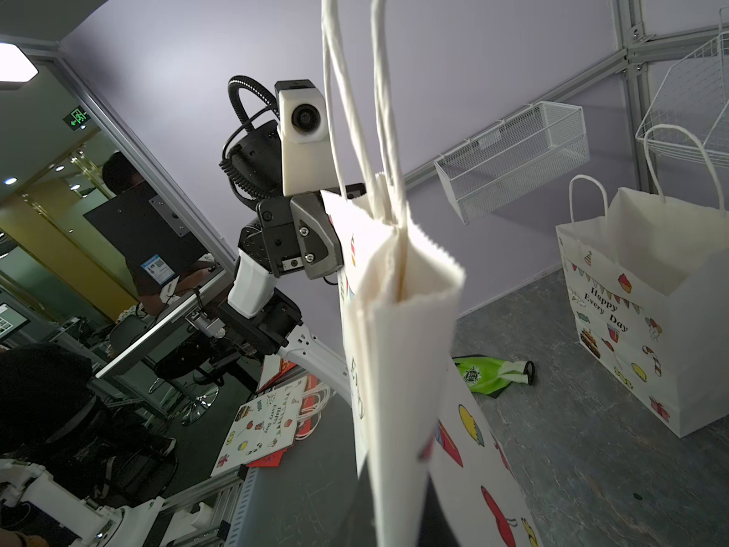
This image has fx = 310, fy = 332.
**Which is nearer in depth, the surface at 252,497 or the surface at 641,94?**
The surface at 641,94.

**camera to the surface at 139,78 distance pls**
653 mm.

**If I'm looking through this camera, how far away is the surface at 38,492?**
786 mm.

